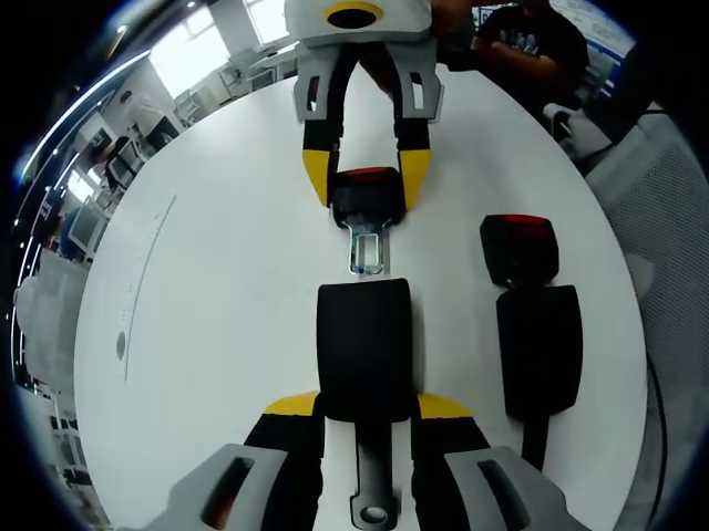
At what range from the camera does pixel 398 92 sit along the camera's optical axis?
0.114 meters

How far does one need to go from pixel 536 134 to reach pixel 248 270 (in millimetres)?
365

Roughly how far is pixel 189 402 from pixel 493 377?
233 millimetres

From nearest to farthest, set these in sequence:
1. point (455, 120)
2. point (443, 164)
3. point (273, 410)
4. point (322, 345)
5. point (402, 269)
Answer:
point (273, 410), point (322, 345), point (402, 269), point (443, 164), point (455, 120)

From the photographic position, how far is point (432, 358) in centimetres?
13.0

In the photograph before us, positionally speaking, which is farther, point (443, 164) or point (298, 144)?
point (298, 144)

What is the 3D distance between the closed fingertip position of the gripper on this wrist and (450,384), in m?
0.047

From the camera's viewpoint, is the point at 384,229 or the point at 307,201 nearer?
the point at 384,229

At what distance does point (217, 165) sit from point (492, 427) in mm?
427

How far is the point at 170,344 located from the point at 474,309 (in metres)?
0.264

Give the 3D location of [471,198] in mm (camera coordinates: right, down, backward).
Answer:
(86, -68, -169)

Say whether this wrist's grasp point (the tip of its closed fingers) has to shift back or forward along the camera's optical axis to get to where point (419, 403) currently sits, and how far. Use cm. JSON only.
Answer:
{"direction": "back", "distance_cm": 2.5}

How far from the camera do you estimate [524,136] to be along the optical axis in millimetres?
195

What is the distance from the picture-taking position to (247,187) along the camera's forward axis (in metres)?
0.222

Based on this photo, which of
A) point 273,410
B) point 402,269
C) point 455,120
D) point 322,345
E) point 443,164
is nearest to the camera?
point 273,410

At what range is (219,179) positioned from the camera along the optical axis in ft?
0.805

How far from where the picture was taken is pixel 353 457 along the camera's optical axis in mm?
113

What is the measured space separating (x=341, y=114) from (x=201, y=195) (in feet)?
0.746

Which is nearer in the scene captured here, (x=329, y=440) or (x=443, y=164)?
(x=329, y=440)

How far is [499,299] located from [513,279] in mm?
17

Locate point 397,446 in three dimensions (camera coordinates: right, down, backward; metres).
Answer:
(0.019, 0.097, -0.113)

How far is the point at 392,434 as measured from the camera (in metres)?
0.117

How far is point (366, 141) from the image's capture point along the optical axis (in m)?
0.218

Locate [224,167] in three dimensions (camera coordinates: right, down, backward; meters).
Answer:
(-0.198, -0.161, -0.257)

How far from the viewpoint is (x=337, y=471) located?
110mm

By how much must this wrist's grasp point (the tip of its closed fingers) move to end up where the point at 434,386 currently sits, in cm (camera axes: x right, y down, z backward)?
(3.7, 0.3, -0.8)

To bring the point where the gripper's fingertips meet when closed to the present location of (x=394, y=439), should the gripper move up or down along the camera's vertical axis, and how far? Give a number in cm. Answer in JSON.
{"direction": "down", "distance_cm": 3.4}
